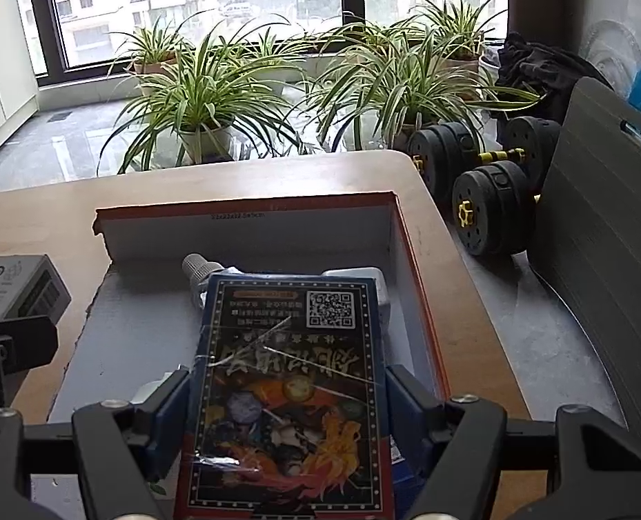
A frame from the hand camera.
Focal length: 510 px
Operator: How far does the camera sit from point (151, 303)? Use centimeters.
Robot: 35.1 cm
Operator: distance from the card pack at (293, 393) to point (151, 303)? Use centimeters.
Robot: 24.8 cm
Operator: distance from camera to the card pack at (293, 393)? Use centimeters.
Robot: 13.0 cm
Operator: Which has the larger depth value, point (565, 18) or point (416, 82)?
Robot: point (565, 18)
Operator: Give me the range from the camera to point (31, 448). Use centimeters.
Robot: 8.0 cm
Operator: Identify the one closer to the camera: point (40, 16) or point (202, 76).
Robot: point (202, 76)
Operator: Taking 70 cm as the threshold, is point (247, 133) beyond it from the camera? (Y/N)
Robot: Y
